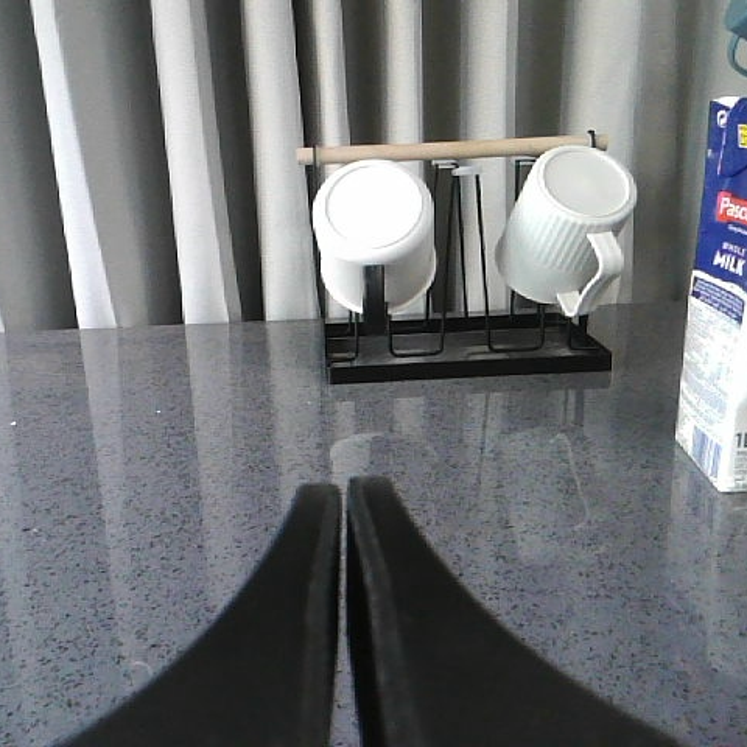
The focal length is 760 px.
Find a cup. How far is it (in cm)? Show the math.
Location: (557, 256)
Endpoints: (540, 300), (604, 153)
Size in the image = √((604 − 540)² + (300 − 153)²) = 160 px
Physical size ≈ 11.6 cm
Distance from the camera = focal length × physical size ÷ size in the image = 760 × 11.6 ÷ 160 = 55.1 cm
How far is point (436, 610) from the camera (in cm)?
7.7
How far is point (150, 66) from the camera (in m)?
0.743
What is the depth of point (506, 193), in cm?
74.1
